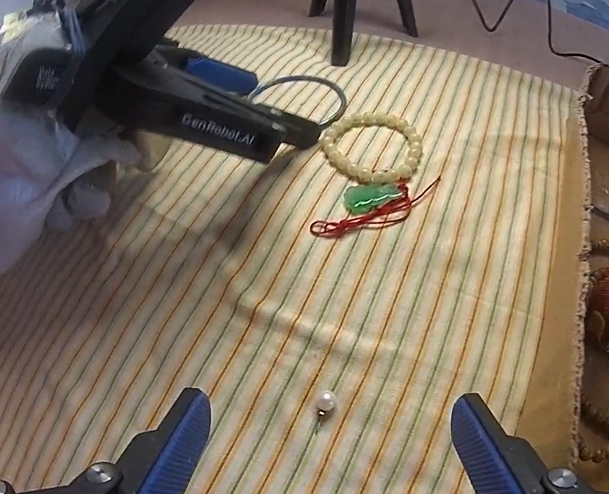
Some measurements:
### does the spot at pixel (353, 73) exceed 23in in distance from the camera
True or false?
false

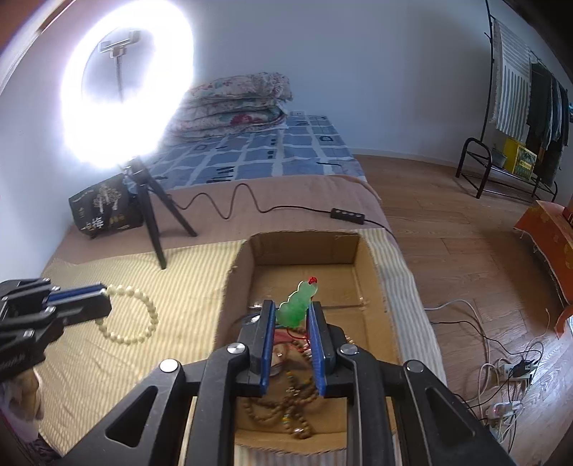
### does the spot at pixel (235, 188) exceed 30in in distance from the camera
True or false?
false

